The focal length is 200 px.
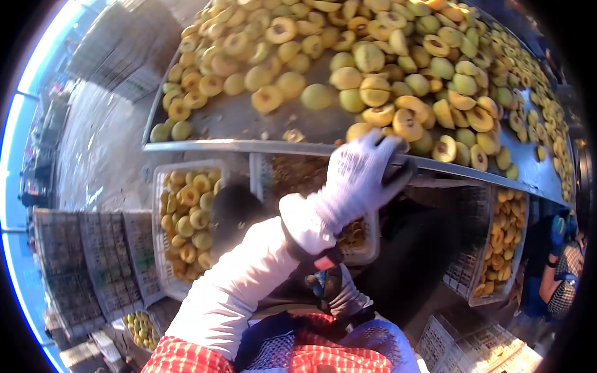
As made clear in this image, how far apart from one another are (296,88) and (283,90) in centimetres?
3.0

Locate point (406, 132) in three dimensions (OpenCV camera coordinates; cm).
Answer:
(20.2, -10.3, 31.5)

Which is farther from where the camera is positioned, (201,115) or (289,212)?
(201,115)

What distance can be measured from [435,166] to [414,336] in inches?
36.51

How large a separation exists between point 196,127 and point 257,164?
0.215 meters

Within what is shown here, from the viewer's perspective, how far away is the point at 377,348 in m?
0.219

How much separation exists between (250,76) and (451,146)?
48.6 cm

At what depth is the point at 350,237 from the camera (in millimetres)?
612

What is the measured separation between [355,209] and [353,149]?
0.072m

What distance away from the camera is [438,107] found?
330 mm

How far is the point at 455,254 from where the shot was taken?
59.5cm

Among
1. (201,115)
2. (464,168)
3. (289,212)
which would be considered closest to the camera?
(289,212)

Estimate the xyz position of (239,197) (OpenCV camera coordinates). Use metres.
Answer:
(-0.140, 0.025, 0.445)

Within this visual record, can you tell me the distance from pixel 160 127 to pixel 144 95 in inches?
43.58

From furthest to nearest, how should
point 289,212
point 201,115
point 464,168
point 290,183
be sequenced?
point 290,183 → point 201,115 → point 464,168 → point 289,212

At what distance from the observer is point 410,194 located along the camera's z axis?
2.237 ft

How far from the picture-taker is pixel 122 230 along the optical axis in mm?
618

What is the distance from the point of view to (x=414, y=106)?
321 mm

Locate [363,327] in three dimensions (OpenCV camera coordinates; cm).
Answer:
(10.0, 21.5, 22.6)

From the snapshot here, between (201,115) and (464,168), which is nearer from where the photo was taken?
(464,168)

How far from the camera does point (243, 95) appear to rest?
451mm

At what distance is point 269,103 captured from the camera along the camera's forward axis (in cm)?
40.7
